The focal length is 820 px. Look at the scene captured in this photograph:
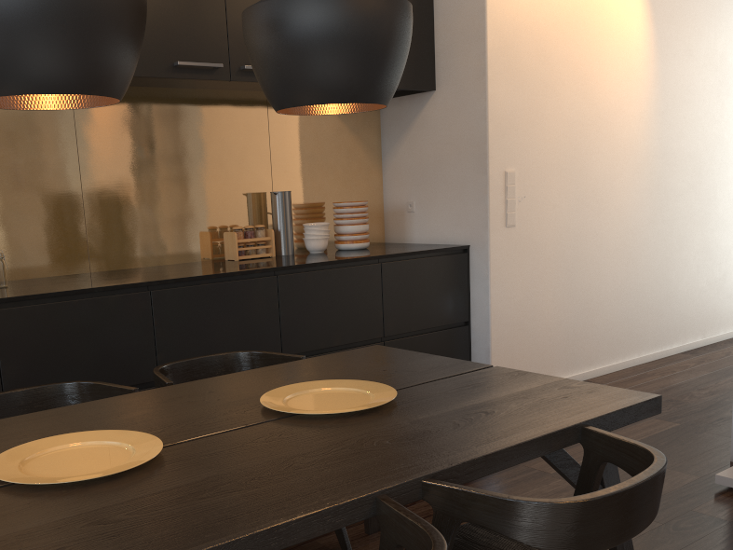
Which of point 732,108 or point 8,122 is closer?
point 8,122

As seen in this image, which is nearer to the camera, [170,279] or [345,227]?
[170,279]

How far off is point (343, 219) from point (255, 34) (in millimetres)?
2668

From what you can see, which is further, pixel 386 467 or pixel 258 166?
pixel 258 166

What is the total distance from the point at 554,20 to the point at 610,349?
1997mm

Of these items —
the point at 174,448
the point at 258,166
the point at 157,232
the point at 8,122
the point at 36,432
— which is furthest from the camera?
the point at 258,166

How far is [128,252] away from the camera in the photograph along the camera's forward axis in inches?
159

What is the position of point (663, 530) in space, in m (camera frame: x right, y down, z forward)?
(1.03, 0.89, 2.84)

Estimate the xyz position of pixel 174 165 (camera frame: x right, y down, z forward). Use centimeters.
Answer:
(-97, -55, 419)

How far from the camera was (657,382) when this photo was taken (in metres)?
4.95

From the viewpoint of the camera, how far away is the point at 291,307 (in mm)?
3829

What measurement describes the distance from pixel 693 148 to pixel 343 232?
263 centimetres

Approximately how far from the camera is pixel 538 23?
461 centimetres

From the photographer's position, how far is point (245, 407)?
2.09 m

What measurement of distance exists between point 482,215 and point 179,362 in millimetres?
2202

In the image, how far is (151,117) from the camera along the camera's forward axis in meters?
4.10

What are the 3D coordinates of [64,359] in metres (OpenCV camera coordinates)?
(-1.18, 0.33, 3.15)

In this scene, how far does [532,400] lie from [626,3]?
148 inches

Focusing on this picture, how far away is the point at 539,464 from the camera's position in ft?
11.7

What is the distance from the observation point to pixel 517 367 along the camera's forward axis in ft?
15.3

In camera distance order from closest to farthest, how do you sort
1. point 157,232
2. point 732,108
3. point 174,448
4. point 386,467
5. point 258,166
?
point 386,467 → point 174,448 → point 157,232 → point 258,166 → point 732,108

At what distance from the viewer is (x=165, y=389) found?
2333 mm

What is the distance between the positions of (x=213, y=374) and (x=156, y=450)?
3.81 feet
